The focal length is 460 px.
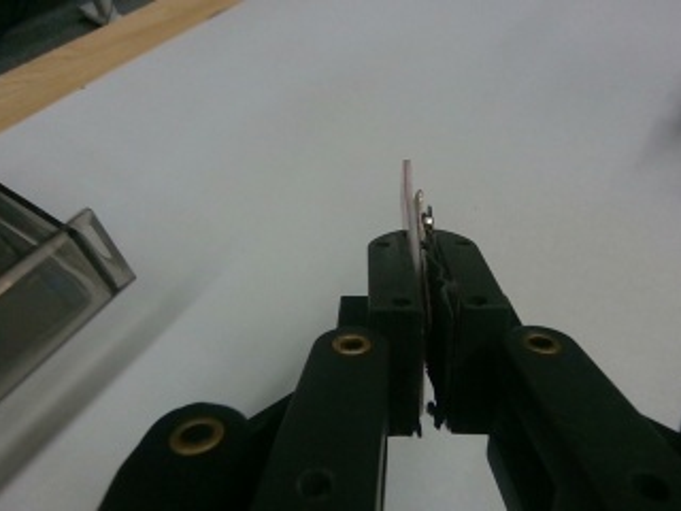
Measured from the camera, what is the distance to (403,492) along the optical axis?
162mm

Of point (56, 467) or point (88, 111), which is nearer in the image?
point (56, 467)

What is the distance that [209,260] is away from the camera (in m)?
0.228

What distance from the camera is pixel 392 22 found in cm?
36.1

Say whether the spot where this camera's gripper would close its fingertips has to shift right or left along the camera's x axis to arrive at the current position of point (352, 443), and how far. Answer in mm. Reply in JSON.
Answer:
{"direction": "left", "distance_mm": 17}

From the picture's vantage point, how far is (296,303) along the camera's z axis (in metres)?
0.211

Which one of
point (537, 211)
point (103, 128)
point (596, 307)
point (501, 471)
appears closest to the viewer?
point (501, 471)

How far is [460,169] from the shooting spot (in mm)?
259

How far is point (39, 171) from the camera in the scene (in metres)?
0.270

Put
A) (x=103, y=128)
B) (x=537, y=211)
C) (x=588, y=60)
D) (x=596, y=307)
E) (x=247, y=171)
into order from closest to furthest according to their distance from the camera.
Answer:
(x=596, y=307), (x=537, y=211), (x=247, y=171), (x=103, y=128), (x=588, y=60)

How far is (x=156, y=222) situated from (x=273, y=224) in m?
0.060

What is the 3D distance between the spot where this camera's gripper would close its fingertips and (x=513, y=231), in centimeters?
14.0

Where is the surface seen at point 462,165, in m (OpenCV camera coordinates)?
(0.071, -0.052, 0.262)

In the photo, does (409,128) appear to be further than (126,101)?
No

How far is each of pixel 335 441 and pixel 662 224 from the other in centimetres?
24.7

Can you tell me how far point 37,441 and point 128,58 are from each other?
0.299 meters

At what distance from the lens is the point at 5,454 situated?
0.178 meters

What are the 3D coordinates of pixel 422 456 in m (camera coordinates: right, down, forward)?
(0.031, 0.075, 0.169)

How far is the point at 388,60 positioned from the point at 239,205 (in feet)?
0.535

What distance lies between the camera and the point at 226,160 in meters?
0.270

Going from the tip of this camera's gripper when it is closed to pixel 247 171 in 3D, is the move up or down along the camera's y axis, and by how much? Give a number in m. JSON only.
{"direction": "up", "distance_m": 0.055}

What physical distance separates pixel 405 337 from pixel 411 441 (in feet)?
0.370

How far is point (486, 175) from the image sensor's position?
255 millimetres

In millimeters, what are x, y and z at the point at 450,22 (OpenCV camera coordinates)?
(87, -184, 359)

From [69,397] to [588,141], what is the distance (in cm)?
29.7

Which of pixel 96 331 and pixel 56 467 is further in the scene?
pixel 96 331

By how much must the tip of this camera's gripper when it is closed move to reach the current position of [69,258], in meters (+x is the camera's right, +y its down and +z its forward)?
(-0.083, -0.007, 0.002)
